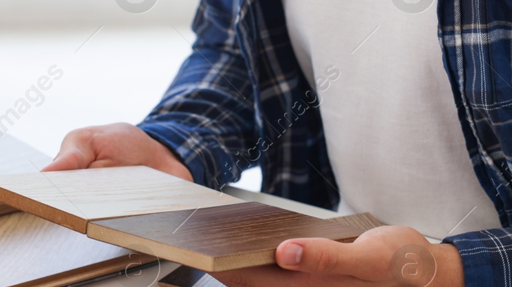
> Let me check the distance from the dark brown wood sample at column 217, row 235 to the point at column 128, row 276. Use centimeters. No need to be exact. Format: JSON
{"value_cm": 17}
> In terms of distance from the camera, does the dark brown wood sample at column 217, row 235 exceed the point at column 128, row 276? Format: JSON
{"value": false}
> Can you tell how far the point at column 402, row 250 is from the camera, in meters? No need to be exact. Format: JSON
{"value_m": 1.00}
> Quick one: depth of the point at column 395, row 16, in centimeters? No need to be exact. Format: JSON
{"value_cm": 125}
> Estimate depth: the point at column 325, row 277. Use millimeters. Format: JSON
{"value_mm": 981}
